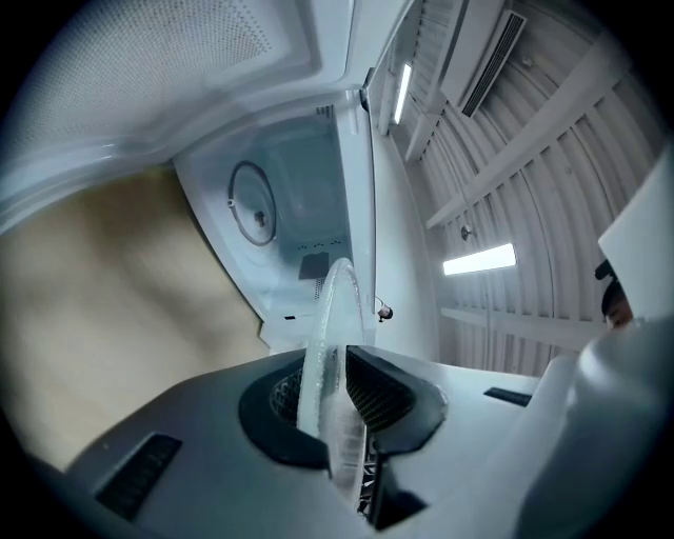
The picture puts the point at (445, 291) at a depth of 2831 millimeters.
distance from the point at (332, 260) to the point at (243, 310) is roughly 226 millimeters
The point at (445, 291) and the point at (421, 174) sit about 2625 millimeters from each other.
The point at (258, 214) lies at roughly 303 millimeters from the camera.
The distance between the lens and the point at (332, 260) is 388 millimeters.
distance from the point at (258, 214) to the point at (351, 171) is roughly 234 millimeters
The point at (243, 310) has a depth from the camera of 287 millimeters.
Between the point at (351, 171) and the point at (310, 164), the greater distance from the camera belongs to the point at (310, 164).
